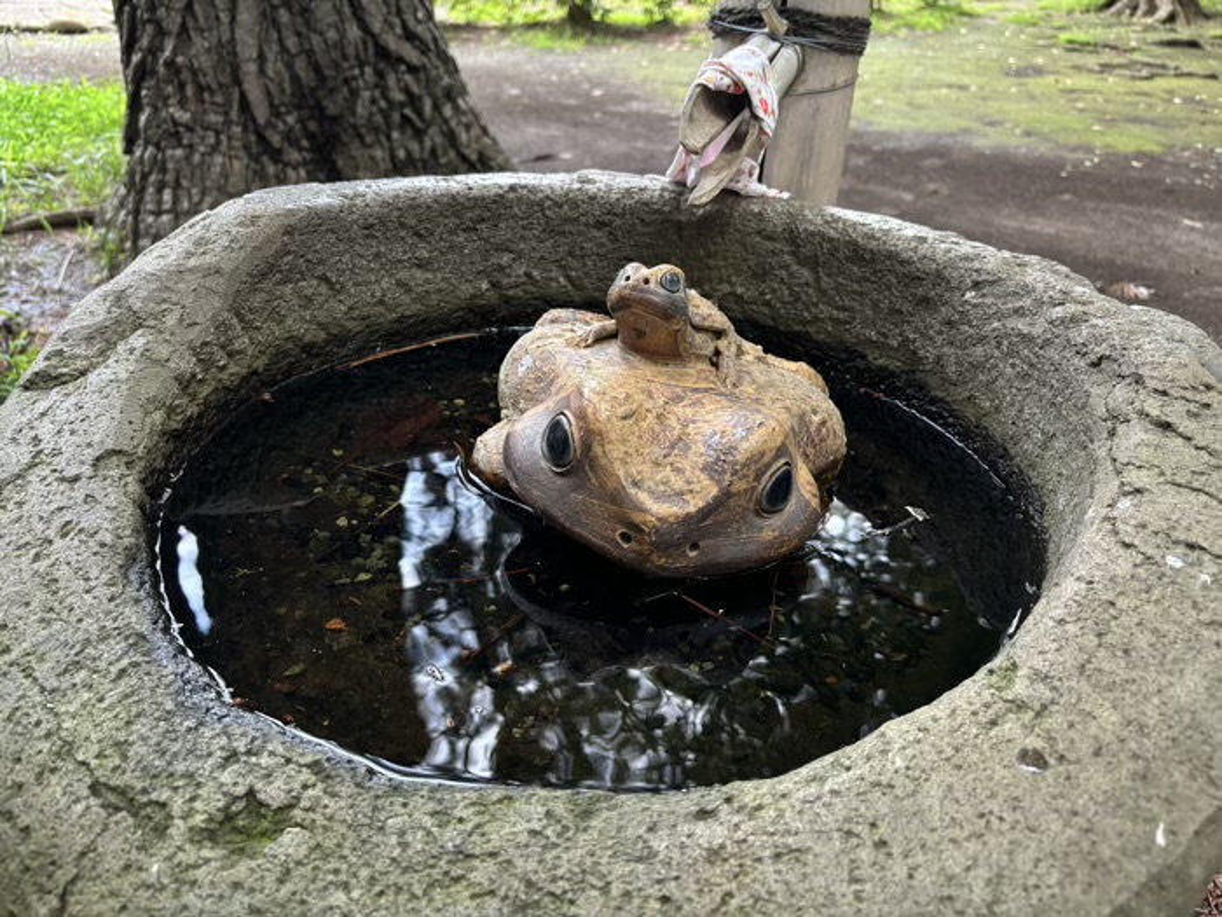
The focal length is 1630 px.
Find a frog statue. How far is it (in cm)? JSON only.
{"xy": [664, 432], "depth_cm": 83.0}
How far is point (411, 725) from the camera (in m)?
0.764
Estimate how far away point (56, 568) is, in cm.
73.7
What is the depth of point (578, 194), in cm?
108.6
